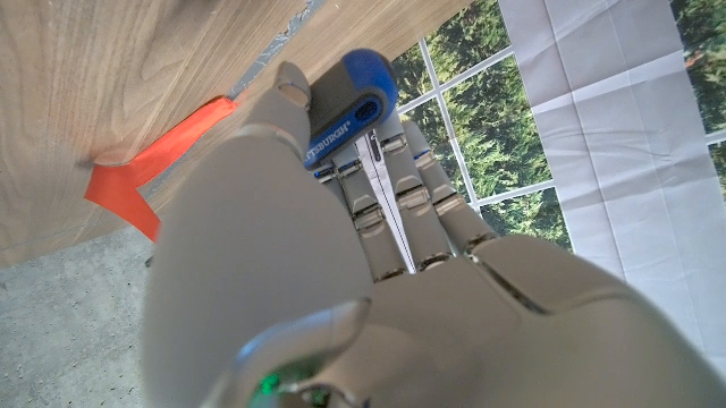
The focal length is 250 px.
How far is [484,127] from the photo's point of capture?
422 mm

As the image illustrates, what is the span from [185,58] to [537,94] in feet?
1.48

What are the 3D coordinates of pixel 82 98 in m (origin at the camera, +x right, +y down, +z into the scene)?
(-0.233, -0.088, 0.214)

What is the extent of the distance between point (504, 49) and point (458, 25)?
8.0 centimetres

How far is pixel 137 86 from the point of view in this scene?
232 millimetres

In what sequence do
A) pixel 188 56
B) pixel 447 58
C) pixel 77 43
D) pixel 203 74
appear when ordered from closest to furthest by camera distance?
pixel 77 43 < pixel 188 56 < pixel 203 74 < pixel 447 58

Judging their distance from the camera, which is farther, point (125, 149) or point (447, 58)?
point (447, 58)

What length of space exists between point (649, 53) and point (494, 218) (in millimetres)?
264

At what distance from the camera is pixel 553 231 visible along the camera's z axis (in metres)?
0.41

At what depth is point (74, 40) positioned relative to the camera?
165 millimetres

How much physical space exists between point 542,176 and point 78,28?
20.84 inches

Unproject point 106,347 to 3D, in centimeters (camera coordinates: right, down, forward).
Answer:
(-69.5, 34.9, 69.9)

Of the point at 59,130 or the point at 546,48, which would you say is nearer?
the point at 59,130

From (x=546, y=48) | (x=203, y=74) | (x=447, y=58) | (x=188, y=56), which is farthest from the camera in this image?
(x=447, y=58)

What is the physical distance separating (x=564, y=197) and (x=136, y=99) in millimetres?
562

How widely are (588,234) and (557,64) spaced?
0.24m

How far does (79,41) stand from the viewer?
0.550 ft

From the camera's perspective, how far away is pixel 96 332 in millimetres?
693

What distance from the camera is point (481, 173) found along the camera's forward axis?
17.44 inches

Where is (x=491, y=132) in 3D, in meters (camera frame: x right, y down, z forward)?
(0.223, -0.119, 0.418)

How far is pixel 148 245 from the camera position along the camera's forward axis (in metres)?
0.83

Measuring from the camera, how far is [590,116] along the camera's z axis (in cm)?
35.5

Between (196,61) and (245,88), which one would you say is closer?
(196,61)
